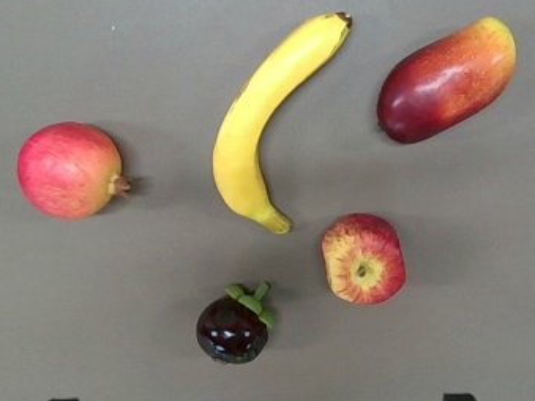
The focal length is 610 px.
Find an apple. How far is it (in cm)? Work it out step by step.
Position in the image: (363, 259)
Endpoints: (353, 215), (373, 303)
Size in the image = √((373 − 353)² + (303 − 215)²) = 90 px
Real size ≈ 7.1 cm
Distance from the camera = focal length × real size ÷ size in the image = 610 × 7.1 ÷ 90 = 48.1 cm
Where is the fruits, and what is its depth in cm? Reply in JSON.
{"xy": [232, 332], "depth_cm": 50.9}
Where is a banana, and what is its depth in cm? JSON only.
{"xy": [264, 116], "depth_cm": 48.1}
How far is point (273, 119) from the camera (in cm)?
51.6
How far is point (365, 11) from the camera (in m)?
0.494
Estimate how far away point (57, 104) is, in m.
0.515
